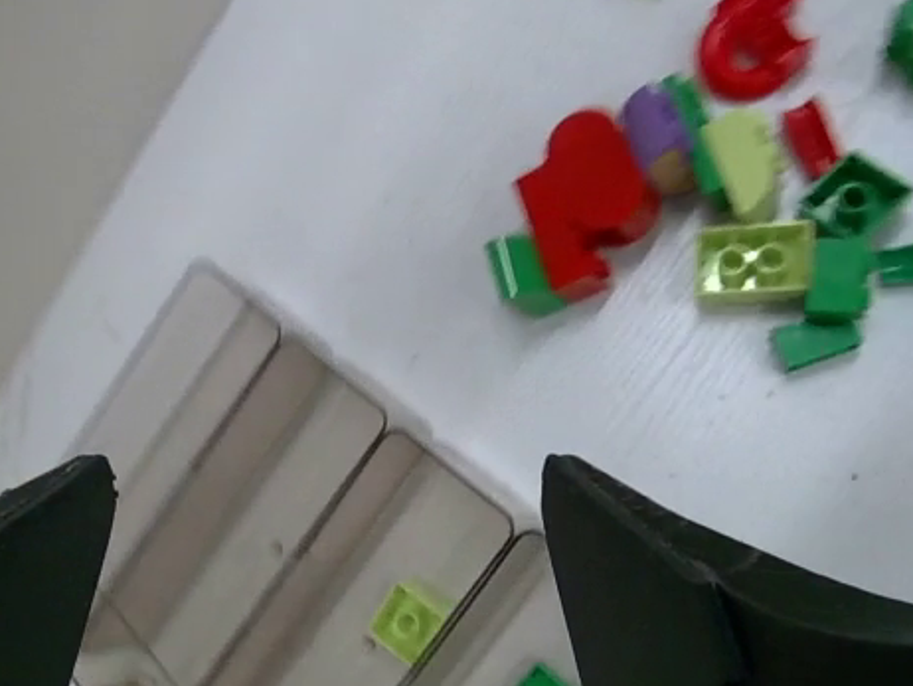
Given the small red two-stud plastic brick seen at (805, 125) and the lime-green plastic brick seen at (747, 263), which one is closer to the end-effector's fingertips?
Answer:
the lime-green plastic brick
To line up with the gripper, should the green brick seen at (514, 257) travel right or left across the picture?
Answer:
left
